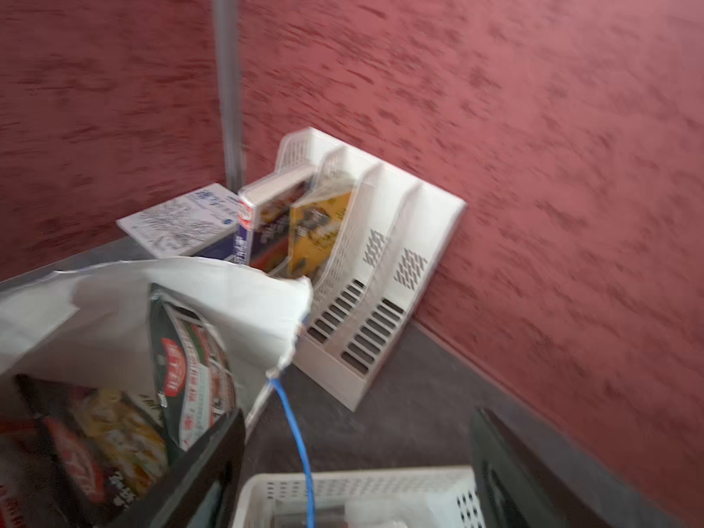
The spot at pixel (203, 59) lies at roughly 65 cm from the camera.
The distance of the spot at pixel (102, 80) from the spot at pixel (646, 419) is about 107 cm.
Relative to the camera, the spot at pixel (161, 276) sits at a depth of 28 cm.
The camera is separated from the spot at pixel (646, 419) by 47 cm.
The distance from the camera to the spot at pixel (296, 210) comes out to 46 cm.
